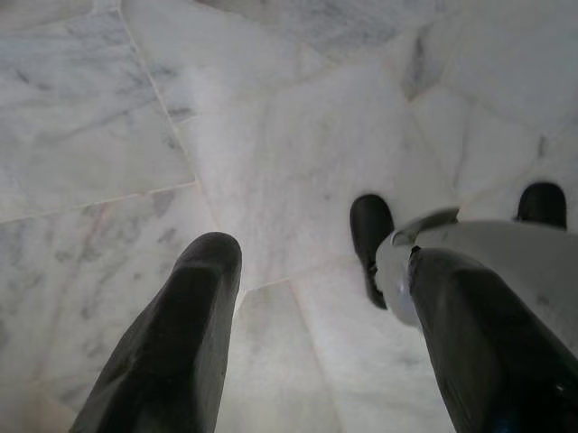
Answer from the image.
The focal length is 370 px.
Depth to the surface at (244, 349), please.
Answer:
67.6 cm
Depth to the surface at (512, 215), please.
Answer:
62.1 cm
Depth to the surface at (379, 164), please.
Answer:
62.9 cm
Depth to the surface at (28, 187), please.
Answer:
68.3 cm
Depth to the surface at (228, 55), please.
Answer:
63.0 cm
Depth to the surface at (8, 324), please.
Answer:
71.6 cm
